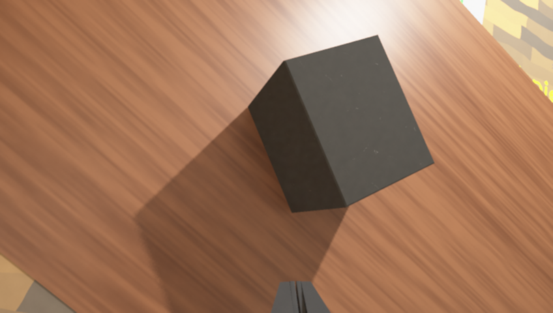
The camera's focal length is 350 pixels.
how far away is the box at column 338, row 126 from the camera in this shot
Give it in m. 0.197
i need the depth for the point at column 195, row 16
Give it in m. 0.270
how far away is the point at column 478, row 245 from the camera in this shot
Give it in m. 0.318
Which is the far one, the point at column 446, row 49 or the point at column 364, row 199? point at column 446, row 49
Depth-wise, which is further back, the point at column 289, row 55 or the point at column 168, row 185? point at column 289, row 55
